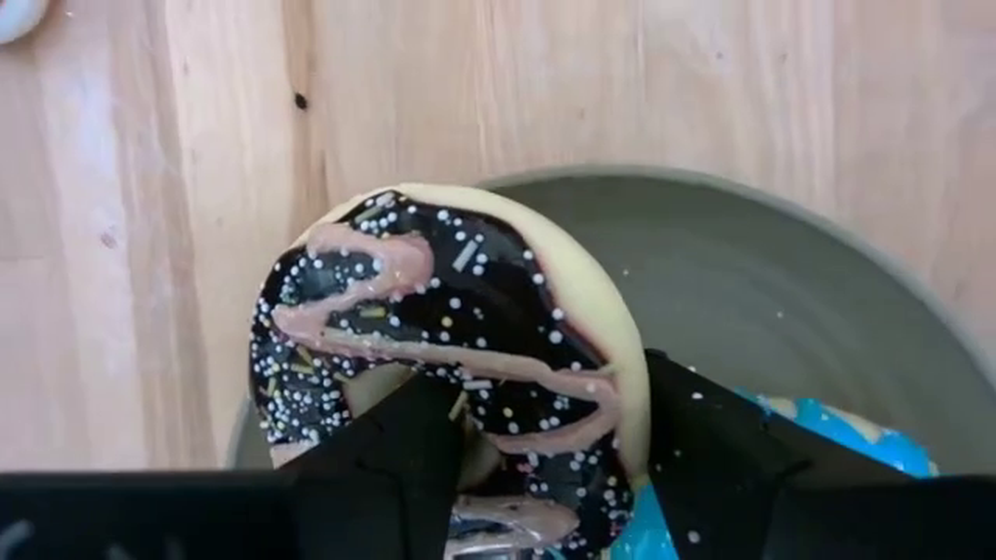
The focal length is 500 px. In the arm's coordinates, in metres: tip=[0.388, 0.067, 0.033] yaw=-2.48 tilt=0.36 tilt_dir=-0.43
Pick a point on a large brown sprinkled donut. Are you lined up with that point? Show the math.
Large brown sprinkled donut: at (433, 280)
Spot straight below the gripper: (549, 368)
Offset right in the image: about -0.017 m
Offset up in the image: about 0.021 m
Image right, in the arm's axes = (cos(yaw), sin(yaw)) = (cos(-2.48), sin(-2.48)) = (-0.789, -0.614)
Image up, in the arm's axes = (-sin(yaw), cos(yaw)) = (0.614, -0.789)
Move = offset right * image right + offset up * image up = -0.017 * (-0.789, -0.614) + 0.021 * (0.614, -0.789) = (0.026, -0.006) m
New position = tip + move = (0.388, 0.067) + (0.026, -0.006) = (0.414, 0.061) m
Length of the move = sqrt(0.026^2 + (-0.006)^2) = 0.027 m
Lined up (within 0.02 m)? 0.027 >= 0.02, so no
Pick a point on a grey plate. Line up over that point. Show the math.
Grey plate: at (769, 302)
Spot straight below the gripper: (549, 368)
Offset right in the image: about 0.053 m
Offset up in the image: about 0.013 m
Image right, in the arm's axes = (cos(yaw), sin(yaw)) = (cos(-2.48), sin(-2.48)) = (-0.789, -0.614)
Image up, in the arm's axes = (-sin(yaw), cos(yaw)) = (0.614, -0.789)
Move = offset right * image right + offset up * image up = 0.053 * (-0.789, -0.614) + 0.013 * (0.614, -0.789) = (-0.034, -0.043) m
New position = tip + move = (0.388, 0.067) + (-0.034, -0.043) = (0.354, 0.024) m
Length of the move = sqrt((-0.034)^2 + (-0.043)^2) = 0.055 m
Lined up before the move (within 0.02 m)? 0.055 >= 0.02, so no
